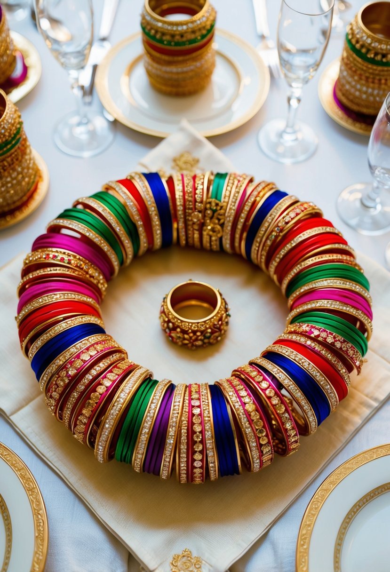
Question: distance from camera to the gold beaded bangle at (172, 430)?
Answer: The estimated depth of the gold beaded bangle at (172, 430) from the camera is 67.0 centimetres.

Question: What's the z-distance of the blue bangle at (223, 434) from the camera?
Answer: The scene depth at the blue bangle at (223, 434) is 67.1 centimetres.

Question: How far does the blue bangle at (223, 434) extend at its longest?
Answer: Lengthwise, the blue bangle at (223, 434) comes in at around 6.4 centimetres.

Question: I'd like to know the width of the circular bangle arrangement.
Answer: The circular bangle arrangement is approximately 26.3 centimetres in width.

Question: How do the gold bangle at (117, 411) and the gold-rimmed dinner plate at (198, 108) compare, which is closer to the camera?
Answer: Weighing the gold bangle at (117, 411) against the gold-rimmed dinner plate at (198, 108) for camera distance, the nearer is the gold bangle.

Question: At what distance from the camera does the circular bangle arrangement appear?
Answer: Along the camera's viewing axis, the circular bangle arrangement is 67.8 centimetres out.

